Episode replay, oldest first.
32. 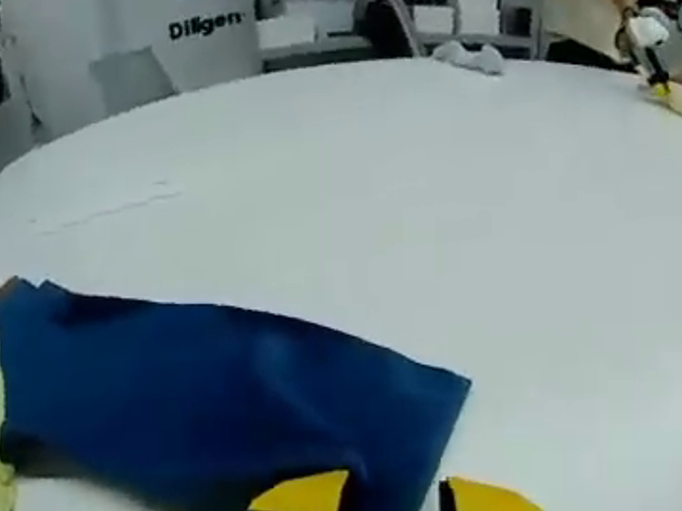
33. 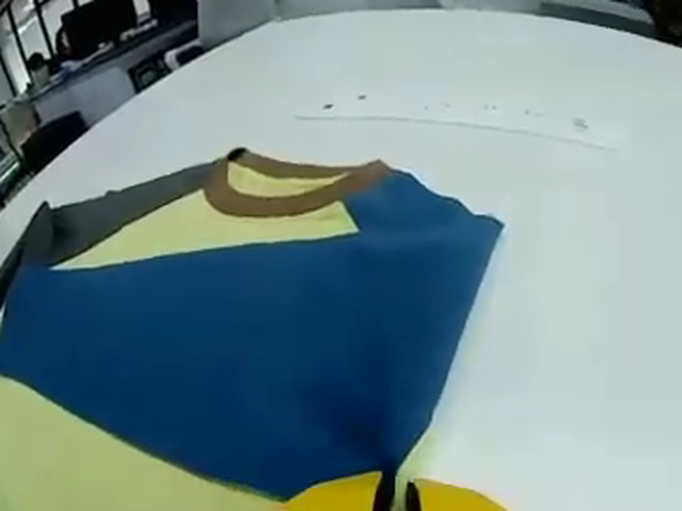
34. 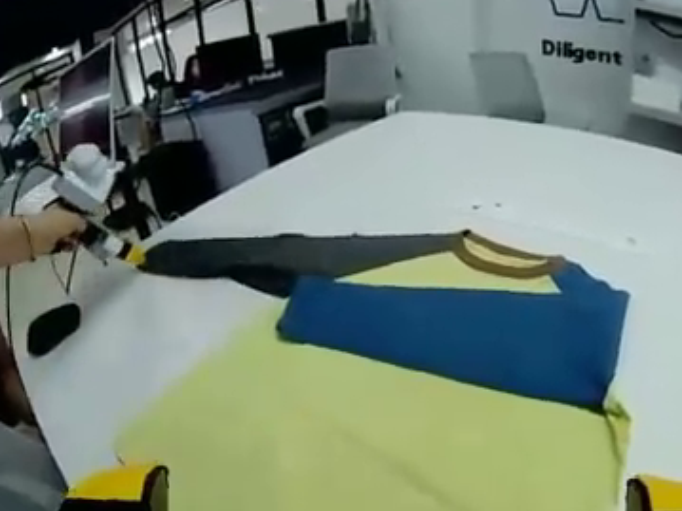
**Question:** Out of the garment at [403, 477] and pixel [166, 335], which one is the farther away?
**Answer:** pixel [166, 335]

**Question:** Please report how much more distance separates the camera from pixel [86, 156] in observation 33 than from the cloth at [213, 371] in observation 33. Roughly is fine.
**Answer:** 30 cm

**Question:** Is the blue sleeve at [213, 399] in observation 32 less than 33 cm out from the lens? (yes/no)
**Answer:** yes

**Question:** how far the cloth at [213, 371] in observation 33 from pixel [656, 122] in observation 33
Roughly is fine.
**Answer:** 41 cm

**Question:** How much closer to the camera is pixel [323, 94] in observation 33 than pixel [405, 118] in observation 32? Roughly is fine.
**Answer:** 7 cm

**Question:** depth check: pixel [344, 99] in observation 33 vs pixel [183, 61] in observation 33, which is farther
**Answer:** pixel [183, 61] in observation 33

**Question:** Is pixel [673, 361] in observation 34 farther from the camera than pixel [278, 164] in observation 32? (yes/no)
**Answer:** no

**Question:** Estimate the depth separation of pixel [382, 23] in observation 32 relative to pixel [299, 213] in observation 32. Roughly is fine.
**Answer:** 146 cm

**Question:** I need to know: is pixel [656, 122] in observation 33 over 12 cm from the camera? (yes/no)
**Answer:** yes

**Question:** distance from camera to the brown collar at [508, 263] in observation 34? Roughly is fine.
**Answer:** 42 cm

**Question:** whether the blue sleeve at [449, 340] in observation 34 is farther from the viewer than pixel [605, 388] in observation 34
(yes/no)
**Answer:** yes

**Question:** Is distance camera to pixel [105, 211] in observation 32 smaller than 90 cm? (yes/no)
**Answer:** yes

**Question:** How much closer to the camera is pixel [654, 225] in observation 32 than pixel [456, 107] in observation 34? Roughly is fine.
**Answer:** 213 cm

